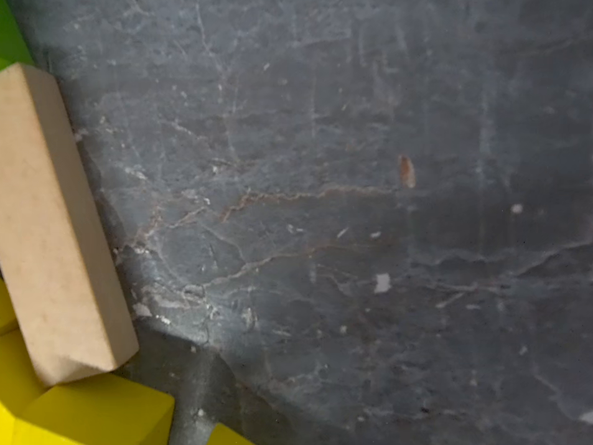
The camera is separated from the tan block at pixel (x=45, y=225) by 9.8 cm.
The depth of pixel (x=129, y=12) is 10.7 cm.
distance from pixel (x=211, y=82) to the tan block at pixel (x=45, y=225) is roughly 5.4 cm
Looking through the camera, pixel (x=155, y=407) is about 10.4 cm away.
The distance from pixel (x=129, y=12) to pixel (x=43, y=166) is 4.3 cm.
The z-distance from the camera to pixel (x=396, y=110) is 10.3 cm.
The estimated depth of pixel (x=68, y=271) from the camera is 9.8 cm.
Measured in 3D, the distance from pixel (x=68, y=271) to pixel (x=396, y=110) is 8.7 cm.
